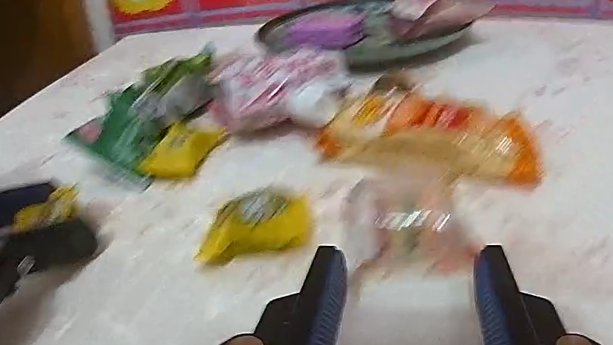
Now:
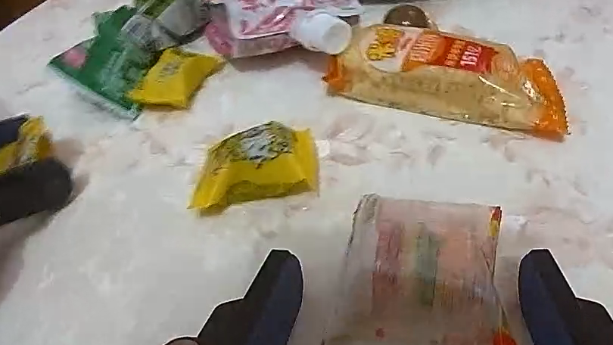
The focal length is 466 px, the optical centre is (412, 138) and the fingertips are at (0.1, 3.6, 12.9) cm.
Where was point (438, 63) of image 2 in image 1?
[417, 125]
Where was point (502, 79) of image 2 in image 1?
[478, 135]
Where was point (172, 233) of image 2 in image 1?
[179, 286]
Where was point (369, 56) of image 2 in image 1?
[356, 123]
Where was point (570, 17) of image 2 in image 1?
[552, 71]
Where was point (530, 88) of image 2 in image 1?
[505, 141]
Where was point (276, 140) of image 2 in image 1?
[274, 200]
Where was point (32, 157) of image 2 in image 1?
[61, 217]
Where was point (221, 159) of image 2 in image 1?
[224, 217]
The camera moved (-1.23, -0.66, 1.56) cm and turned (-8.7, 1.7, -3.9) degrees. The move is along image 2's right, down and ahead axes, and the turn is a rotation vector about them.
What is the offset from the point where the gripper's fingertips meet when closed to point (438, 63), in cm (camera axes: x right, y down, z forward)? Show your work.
Same point in image 1: (417, 125)
Lens distortion: small
With the camera's turn undone = (417, 125) rotated by (8.7, -1.7, 3.9) degrees = (406, 53)
Disparity in x = 406 − 438 = -32 px
Pixels from centre = 406 − 412 = -6 px
Depth = (focal length × move right − pixels from centre × move ahead) ÷ disparity = (466 × (-1.23) − (-6) × 1.56) ÷ (-32) = (-573.18 − (-9.36)) ÷ (-32) = -563.82 ÷ (-32) = 17.6 cm
Right of the camera = (x − centre x) × depth ÷ focal length = (438 − 412) × 17.6 ÷ 466 = 1.0 cm
Down from the camera = (y − centre y) × depth ÷ focal length = (63 − 138) × 17.6 ÷ 466 = -2.8 cm
Offset = (right, down, depth) − fingertips = (1.0, -2.8, 17.6) − (0.1, 3.6, 12.9) = (0.9, -6.4, 4.7) cm
Between the fingers? no
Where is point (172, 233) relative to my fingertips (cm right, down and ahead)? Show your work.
Same point in image 1: (179, 286)
Lens distortion: too large to triangulate
Estimated depth ≈ 13.7 cm
Right of the camera ≈ -7.9 cm
Down from the camera ≈ 3.2 cm
Offset = (right, down, depth) − fingertips = (-7.9, 3.2, 13.7) − (0.1, 3.6, 12.9) = (-8.0, -0.4, 0.8) cm
Between the fingers? no
